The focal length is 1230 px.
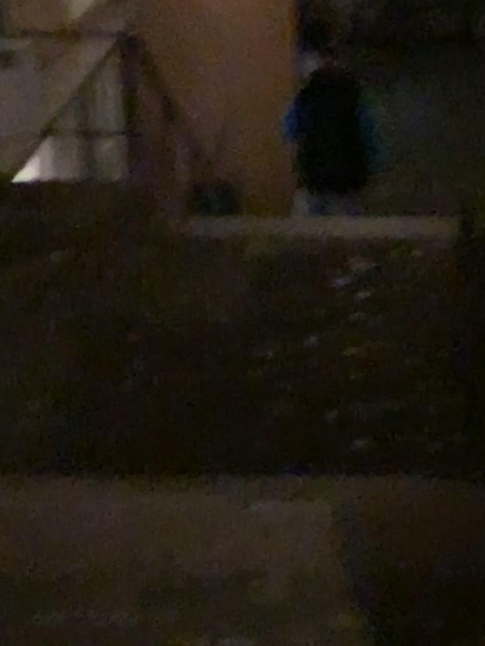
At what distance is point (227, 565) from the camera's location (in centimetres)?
238

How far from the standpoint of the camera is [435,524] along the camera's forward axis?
2492 millimetres

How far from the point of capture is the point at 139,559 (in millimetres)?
2416

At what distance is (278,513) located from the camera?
255 cm

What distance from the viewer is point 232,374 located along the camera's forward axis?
4618mm

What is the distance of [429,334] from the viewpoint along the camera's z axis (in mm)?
4884

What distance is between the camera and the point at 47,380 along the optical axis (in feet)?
15.1

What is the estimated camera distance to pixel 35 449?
4134 mm
